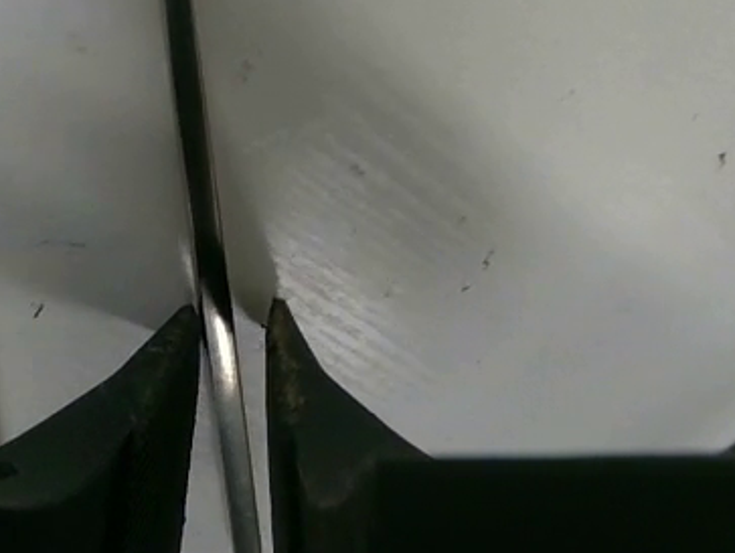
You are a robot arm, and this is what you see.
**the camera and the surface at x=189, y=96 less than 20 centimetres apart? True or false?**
True

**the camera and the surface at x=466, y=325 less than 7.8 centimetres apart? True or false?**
False

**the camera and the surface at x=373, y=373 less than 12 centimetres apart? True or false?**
False

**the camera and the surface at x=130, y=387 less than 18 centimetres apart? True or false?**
True

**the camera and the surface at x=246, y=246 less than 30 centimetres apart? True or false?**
True

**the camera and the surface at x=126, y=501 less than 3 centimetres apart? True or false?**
False

